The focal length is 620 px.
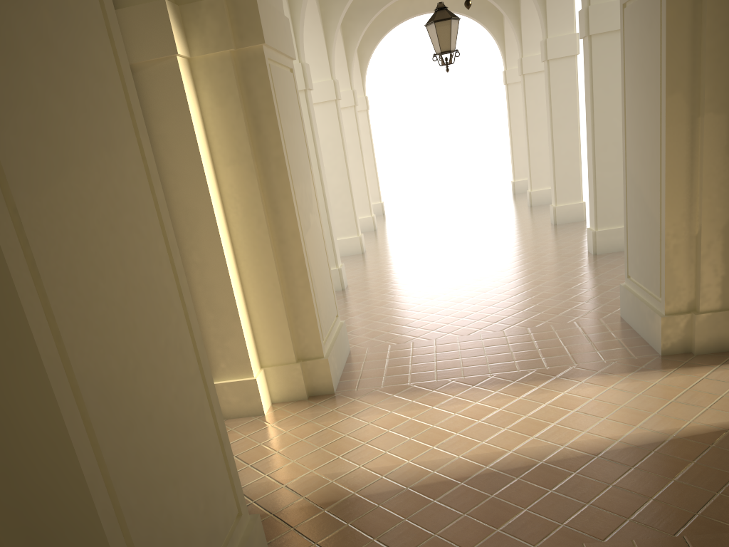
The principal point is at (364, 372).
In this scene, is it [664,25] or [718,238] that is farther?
[718,238]

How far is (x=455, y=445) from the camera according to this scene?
5426 millimetres

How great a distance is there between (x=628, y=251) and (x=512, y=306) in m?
2.00

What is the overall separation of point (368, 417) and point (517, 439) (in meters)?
1.58

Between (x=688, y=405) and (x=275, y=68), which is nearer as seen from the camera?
(x=688, y=405)

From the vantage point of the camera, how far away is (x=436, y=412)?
20.1 ft

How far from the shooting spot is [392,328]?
903 cm

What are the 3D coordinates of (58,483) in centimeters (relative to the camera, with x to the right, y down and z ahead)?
(-118, 42, 240)

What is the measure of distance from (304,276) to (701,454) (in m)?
4.06

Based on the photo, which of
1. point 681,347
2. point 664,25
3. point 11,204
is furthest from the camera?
point 681,347

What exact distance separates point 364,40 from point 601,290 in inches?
615

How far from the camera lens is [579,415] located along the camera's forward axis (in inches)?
219

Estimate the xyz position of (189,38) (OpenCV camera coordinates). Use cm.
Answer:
(-163, -310, 578)

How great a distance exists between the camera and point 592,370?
645cm

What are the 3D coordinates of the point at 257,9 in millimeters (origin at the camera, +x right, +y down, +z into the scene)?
(-984, -3336, 5725)

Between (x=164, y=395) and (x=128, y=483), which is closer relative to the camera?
(x=128, y=483)

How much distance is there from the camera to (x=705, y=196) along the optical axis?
19.3 feet

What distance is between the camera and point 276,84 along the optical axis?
623 cm

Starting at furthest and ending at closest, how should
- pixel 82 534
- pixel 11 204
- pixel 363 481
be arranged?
1. pixel 363 481
2. pixel 82 534
3. pixel 11 204

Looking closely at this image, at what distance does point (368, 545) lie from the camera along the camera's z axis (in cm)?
429

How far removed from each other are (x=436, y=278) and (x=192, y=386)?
8.71m

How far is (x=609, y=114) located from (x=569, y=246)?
260 centimetres

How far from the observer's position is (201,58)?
5.86 m
